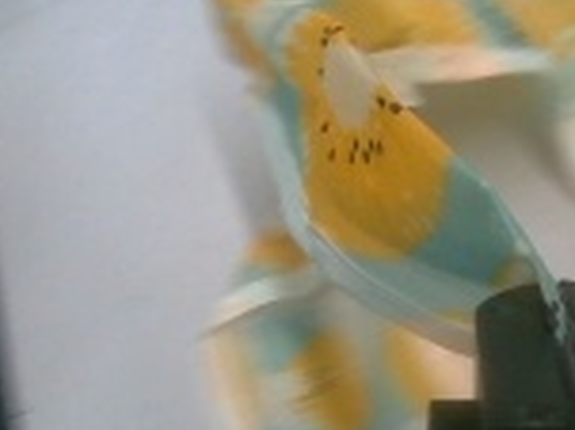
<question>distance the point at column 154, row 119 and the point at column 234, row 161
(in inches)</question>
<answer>1.3 inches</answer>
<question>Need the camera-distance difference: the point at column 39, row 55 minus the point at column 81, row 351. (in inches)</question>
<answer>3.1 inches</answer>
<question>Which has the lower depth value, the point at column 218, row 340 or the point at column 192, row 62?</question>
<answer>The point at column 218, row 340</answer>
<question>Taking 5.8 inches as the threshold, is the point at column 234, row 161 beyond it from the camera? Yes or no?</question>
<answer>Yes</answer>
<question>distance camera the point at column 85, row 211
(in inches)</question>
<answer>9.8 inches</answer>
